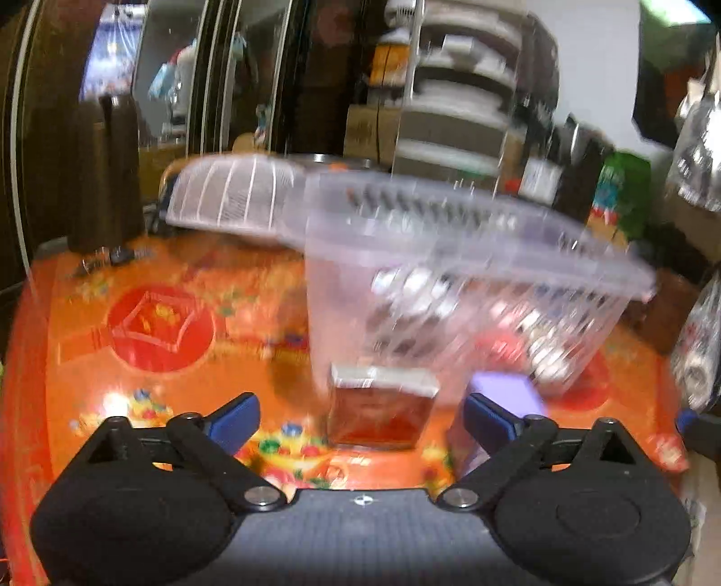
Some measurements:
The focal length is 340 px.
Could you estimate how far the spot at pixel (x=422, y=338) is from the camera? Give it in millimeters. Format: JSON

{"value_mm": 197}

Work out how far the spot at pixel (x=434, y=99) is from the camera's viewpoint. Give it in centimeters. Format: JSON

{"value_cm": 54.6}

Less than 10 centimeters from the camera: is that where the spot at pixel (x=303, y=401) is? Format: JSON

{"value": false}

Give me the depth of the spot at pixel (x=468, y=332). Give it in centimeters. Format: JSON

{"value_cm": 19.7}

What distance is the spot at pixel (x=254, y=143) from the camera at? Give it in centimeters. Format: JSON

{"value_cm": 191.8}

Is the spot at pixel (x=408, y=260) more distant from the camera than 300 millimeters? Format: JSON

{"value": false}

